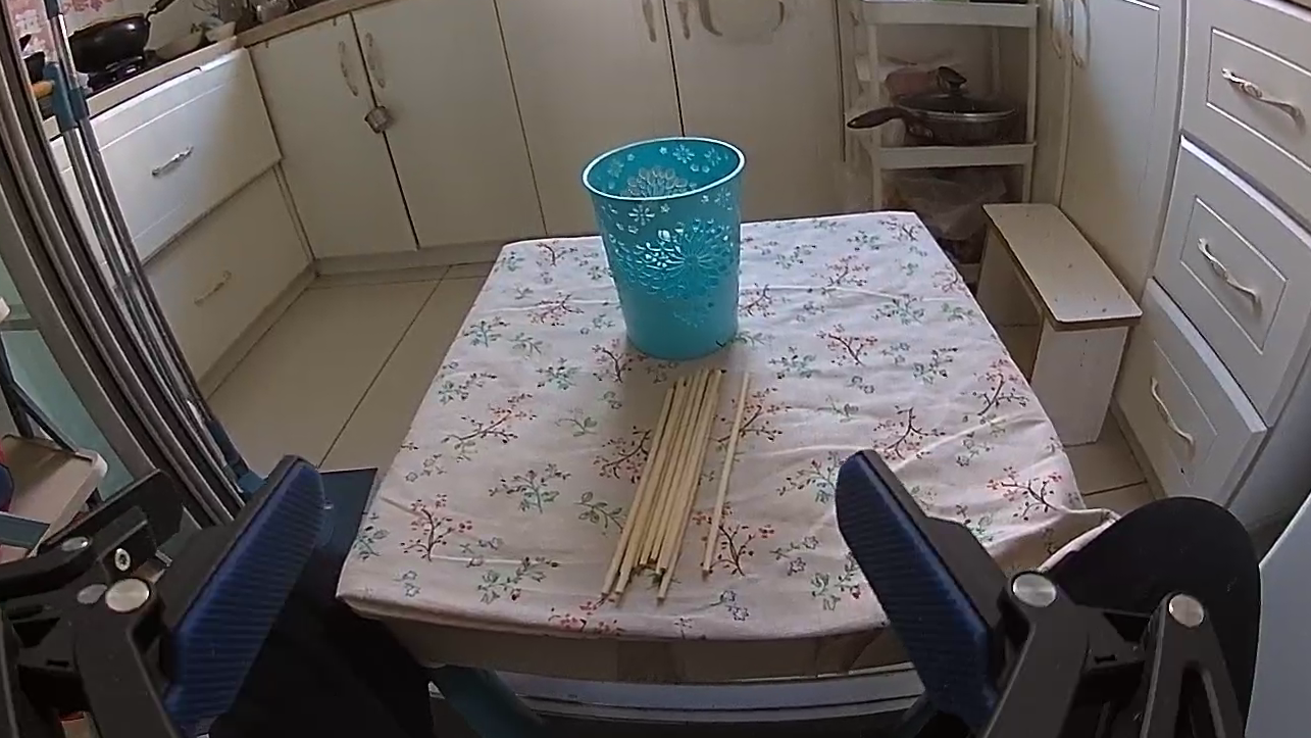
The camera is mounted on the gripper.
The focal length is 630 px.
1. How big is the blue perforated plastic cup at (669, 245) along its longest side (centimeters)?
about 19.8 centimeters
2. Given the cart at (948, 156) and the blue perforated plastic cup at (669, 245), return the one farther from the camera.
the cart
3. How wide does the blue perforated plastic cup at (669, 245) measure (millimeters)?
about 112 millimeters
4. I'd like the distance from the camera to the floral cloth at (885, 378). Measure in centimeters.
about 45.7 centimeters
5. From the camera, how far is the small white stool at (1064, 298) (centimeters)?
about 71.5 centimeters
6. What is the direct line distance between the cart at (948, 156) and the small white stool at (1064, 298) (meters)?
about 0.406 meters
